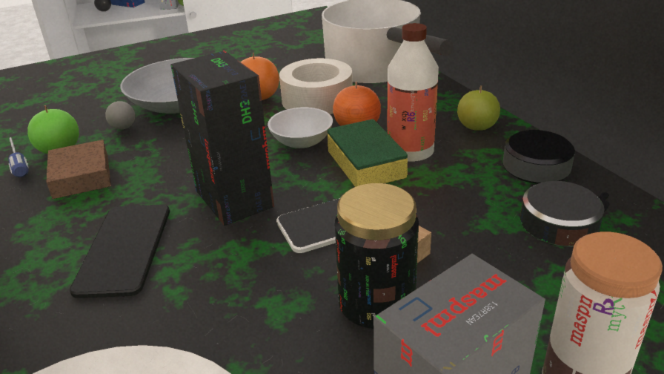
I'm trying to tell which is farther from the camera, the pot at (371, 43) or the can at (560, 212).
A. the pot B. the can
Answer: A. the pot
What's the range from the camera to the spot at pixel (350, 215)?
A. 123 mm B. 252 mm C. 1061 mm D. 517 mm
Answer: D. 517 mm
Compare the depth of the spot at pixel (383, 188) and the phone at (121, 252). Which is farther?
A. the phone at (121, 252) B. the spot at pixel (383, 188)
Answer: A. the phone at (121, 252)
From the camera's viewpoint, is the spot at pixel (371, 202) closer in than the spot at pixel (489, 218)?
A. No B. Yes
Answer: B. Yes
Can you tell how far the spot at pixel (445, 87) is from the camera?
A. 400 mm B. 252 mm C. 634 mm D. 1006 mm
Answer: D. 1006 mm
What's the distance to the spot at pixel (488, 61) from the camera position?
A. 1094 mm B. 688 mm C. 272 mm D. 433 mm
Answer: A. 1094 mm
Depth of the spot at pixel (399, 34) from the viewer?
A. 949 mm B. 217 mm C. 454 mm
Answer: A. 949 mm
